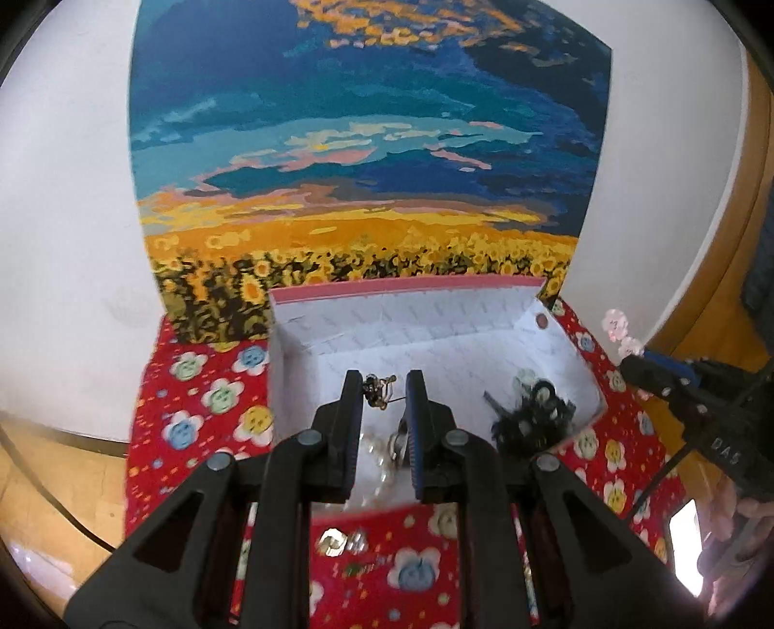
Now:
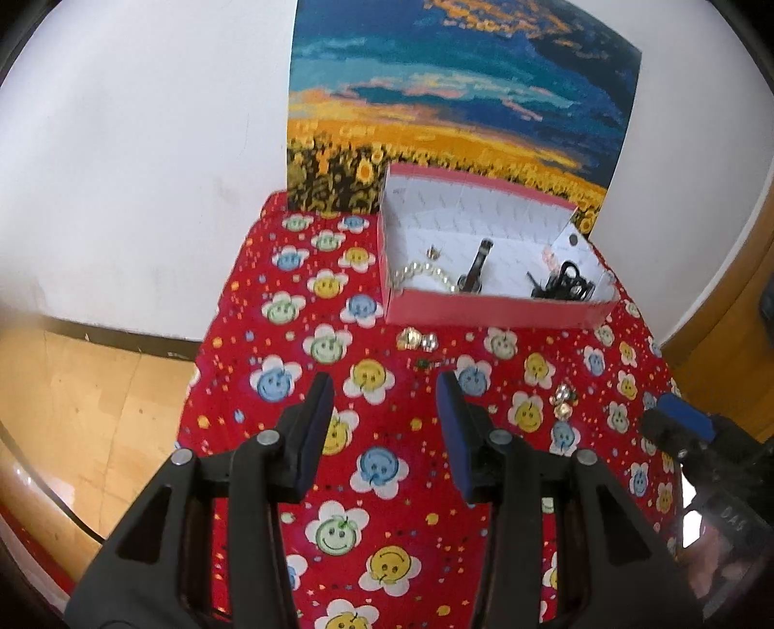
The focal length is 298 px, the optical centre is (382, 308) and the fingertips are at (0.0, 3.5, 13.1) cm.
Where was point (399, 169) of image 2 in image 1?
[289, 293]
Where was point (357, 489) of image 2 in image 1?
out of view
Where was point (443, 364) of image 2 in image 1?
[378, 565]
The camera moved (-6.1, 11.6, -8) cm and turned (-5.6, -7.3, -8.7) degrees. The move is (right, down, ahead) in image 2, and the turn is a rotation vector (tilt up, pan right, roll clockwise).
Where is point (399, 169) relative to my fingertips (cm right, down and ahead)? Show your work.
Same point in image 1: (289, 293)
Lens distortion: too large to triangulate
Depth: about 31.1 cm
Right of the camera: about 1.9 cm
Down from the camera: about -15.8 cm
From the fingertips = (right, down, depth) - fingertips = (1.9, -15.8, 31.1) - (0.0, 3.5, 13.1) = (1.9, -19.3, 18.0) cm
Would the fingertips close on that exact spot? no
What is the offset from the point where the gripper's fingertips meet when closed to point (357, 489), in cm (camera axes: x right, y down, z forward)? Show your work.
Same point in image 1: out of view, so can't triangulate
Depth: about 17.3 cm
Right of the camera: about -1.7 cm
Down from the camera: about 12.2 cm
From the fingertips = (right, down, depth) - fingertips = (-1.7, 12.2, 17.3) - (0.0, 3.5, 13.1) = (-1.7, 8.7, 4.2) cm
Would the fingertips close on that exact spot? no
